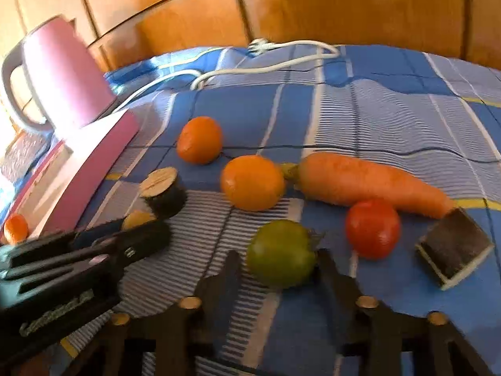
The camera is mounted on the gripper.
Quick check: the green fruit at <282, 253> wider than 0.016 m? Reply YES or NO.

YES

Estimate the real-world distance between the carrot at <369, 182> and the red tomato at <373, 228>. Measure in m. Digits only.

0.027

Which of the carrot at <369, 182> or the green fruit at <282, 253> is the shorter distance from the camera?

green fruit

